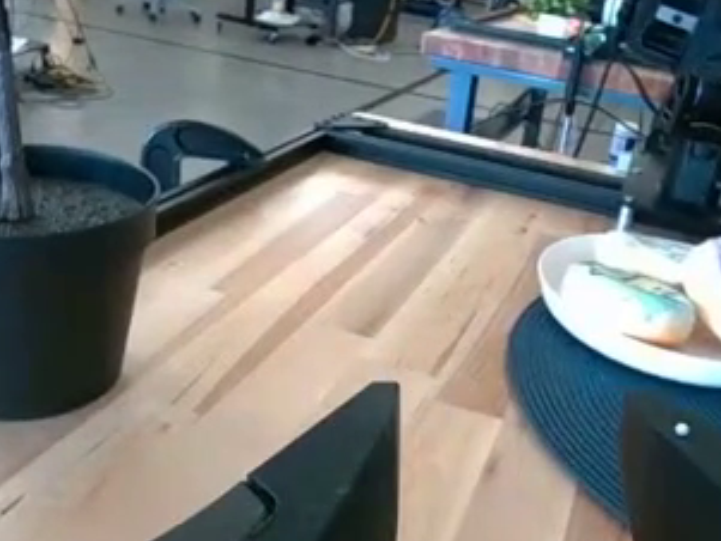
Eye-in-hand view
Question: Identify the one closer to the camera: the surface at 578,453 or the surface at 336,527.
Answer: The surface at 336,527.

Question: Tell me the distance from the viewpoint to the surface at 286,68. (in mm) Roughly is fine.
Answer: About 4423 millimeters.

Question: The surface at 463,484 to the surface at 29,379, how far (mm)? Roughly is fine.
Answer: About 199 millimeters.

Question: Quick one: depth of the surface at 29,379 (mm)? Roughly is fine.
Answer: About 361 millimeters.

